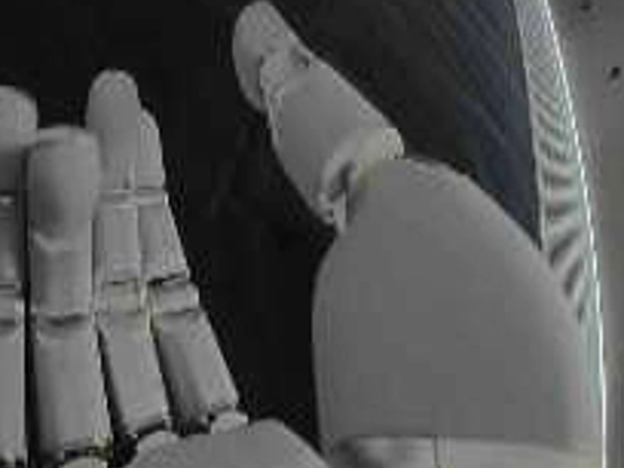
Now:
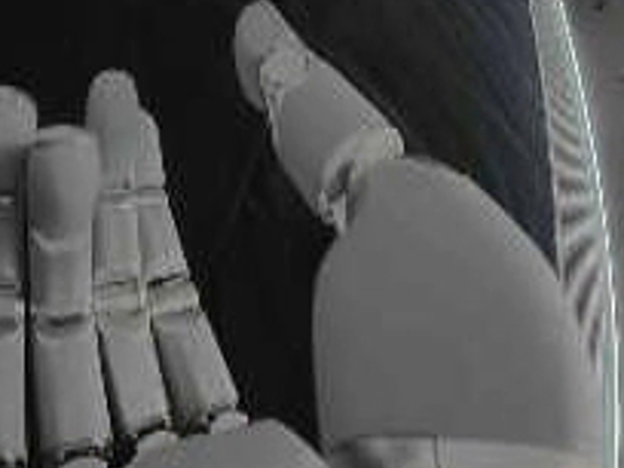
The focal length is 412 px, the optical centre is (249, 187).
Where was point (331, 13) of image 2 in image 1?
[314, 10]
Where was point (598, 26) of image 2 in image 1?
[583, 25]
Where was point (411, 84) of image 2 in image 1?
[395, 81]
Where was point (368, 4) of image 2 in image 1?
[352, 1]
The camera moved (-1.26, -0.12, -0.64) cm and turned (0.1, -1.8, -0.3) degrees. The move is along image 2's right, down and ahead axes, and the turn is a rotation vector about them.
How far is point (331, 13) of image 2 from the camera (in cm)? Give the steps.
Match in image 1: (314, 10)
Lens distortion: too large to triangulate
Estimated depth: about 108.2 cm
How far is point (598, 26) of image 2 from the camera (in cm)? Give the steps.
Match in image 1: (583, 25)
Lens distortion: too large to triangulate
Estimated depth: about 192.2 cm
